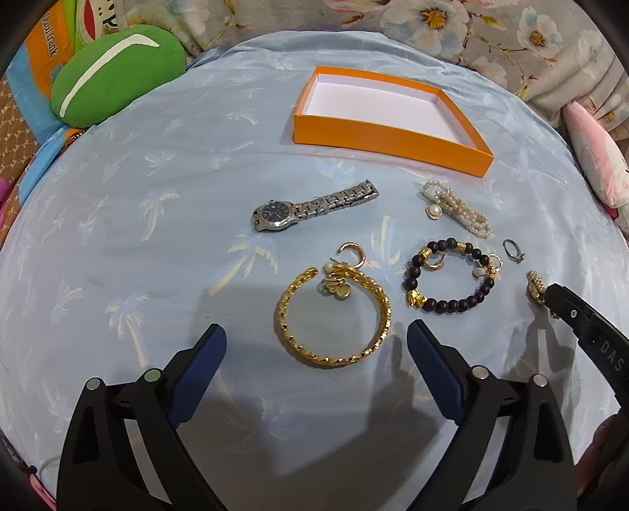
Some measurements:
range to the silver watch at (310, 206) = 6.4 inches
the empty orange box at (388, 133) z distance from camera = 7.5 inches
